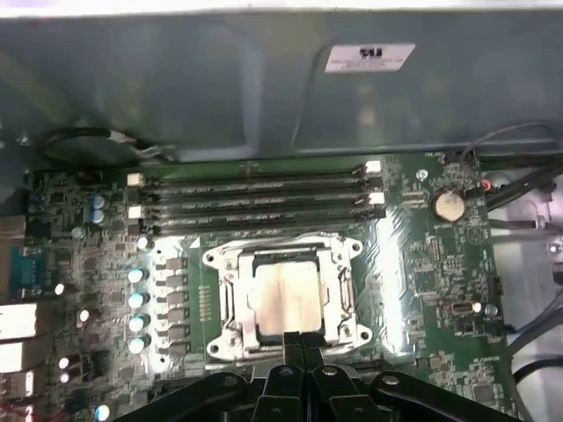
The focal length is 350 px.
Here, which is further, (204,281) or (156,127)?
(204,281)

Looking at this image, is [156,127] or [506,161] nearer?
[156,127]

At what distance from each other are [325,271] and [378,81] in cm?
11.7

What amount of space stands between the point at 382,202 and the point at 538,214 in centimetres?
13.6

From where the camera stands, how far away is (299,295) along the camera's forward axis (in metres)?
0.21

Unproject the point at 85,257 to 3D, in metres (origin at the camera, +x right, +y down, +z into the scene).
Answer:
(-0.121, 0.026, 0.217)

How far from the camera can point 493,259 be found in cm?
23.5

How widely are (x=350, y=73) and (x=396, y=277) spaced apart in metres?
0.14

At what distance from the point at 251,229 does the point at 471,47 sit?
15.1 centimetres

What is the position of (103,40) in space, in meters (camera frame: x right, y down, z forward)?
(-0.057, -0.056, 0.112)

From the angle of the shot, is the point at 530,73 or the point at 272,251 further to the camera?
the point at 272,251

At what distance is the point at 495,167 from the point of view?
0.854 ft

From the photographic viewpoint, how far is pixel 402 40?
120 mm

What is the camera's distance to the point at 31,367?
0.19 meters

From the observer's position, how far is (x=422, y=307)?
0.743ft

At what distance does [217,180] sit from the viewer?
228mm

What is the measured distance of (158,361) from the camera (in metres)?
0.21

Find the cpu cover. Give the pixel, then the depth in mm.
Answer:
(347, 289), 219 mm
